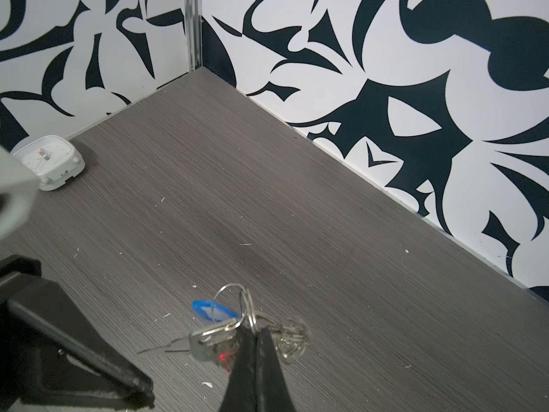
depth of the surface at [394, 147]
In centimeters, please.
The depth is 56.1 centimeters.
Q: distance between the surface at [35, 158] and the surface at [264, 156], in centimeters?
Roughly 44.8 centimeters.
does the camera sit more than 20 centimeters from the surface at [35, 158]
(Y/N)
Y
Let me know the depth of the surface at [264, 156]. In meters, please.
0.572 meters, roughly.
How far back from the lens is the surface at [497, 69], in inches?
Its depth is about 15.9 inches.
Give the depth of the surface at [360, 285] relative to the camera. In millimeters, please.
Approximately 464 millimeters.
